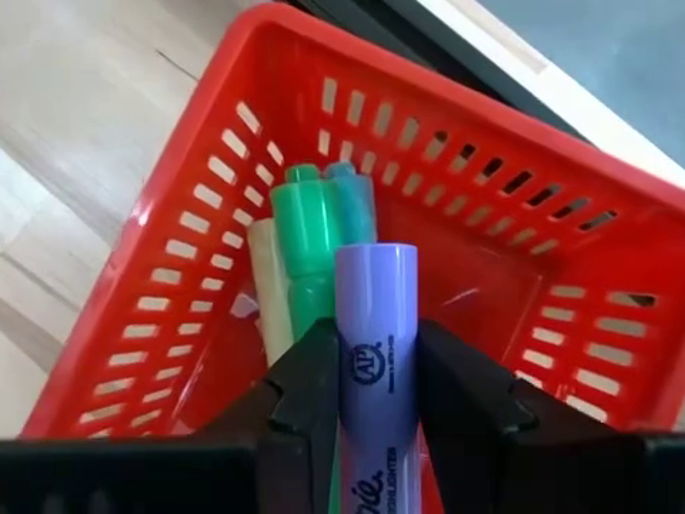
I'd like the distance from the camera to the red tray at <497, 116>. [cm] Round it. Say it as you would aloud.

Nine centimetres.

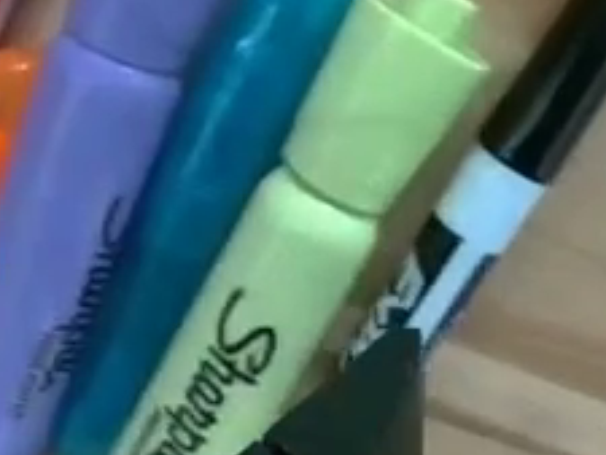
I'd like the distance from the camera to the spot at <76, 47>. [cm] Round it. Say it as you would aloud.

Twelve centimetres.

